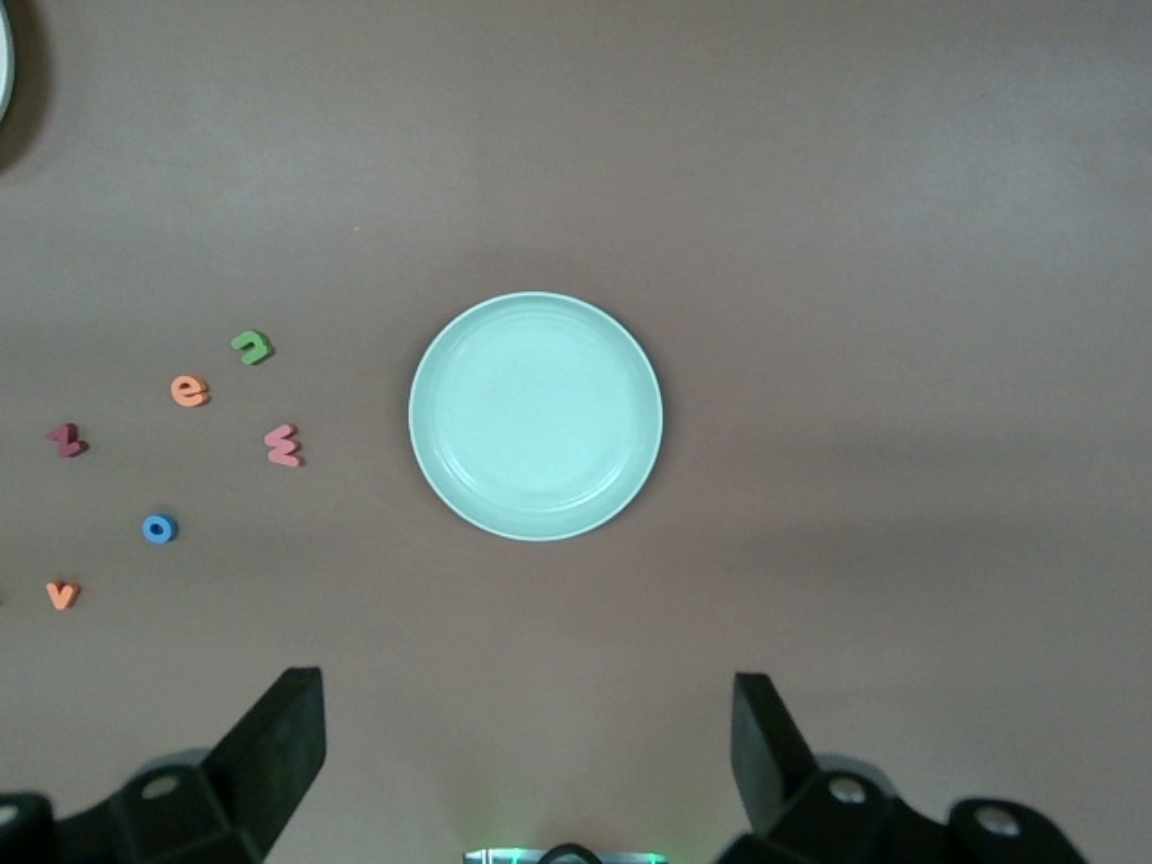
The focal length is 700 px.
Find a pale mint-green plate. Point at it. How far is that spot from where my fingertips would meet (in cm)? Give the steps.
Where the fingertips would meet: at (534, 688), depth ~ 16.4 cm
Pale mint-green plate: at (533, 405), depth ~ 56.1 cm
Forward = object depth - fingertip depth = 56.1 - 16.4 = 39.7 cm
Right of the fingertips ~ -2.7 cm
Down from the fingertips ~ -8.3 cm
Total distance = sqrt(forward**2 + right**2 + down**2) = sqrt(39.7**2 + (-2.7)**2 + (-8.3)**2) = 40.6 cm
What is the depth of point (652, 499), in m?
0.580
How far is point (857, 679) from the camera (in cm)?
61.0
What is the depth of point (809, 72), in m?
0.507
